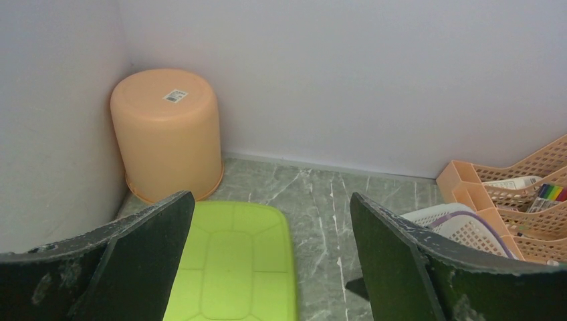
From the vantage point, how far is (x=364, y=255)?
12.3 cm

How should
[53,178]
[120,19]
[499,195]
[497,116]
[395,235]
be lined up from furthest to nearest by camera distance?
[499,195] → [497,116] → [120,19] → [53,178] → [395,235]

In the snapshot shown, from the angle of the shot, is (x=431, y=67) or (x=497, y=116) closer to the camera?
(x=431, y=67)

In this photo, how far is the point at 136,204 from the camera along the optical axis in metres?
0.677

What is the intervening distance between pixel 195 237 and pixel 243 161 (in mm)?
313

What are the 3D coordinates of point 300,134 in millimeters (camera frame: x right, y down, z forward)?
(49, -78, 795)

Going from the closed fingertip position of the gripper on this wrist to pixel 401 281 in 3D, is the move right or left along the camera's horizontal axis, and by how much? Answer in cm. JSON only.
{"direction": "right", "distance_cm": 4.2}

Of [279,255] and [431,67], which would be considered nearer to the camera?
[279,255]

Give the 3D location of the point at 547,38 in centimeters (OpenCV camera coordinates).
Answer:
(54.7, -25.6, 59.0)

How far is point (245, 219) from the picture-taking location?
604 mm

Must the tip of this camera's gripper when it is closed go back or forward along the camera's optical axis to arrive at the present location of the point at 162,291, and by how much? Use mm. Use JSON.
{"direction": "back", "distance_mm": 37}

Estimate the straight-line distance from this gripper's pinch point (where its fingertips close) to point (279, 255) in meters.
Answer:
0.439

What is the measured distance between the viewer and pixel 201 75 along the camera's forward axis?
0.677 m

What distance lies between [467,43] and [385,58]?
16.9 cm

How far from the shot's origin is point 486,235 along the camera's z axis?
2.143ft

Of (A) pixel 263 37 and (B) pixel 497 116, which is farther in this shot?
(B) pixel 497 116

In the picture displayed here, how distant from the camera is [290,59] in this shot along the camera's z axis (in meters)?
0.642

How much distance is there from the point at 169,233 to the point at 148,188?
586mm

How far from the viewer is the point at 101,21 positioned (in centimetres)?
51.5

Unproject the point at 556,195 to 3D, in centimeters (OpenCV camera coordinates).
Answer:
(73.4, 8.9, 76.5)

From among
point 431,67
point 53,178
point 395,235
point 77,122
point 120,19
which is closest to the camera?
point 395,235

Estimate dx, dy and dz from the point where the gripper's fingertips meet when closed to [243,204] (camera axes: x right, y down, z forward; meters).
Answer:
(-0.080, 0.075, 0.478)

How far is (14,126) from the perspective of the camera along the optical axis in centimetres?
36.4

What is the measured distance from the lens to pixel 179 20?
0.586 meters

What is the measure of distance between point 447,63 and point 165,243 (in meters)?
0.712

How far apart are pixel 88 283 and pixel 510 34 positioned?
786 mm

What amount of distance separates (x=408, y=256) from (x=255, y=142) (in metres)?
0.751
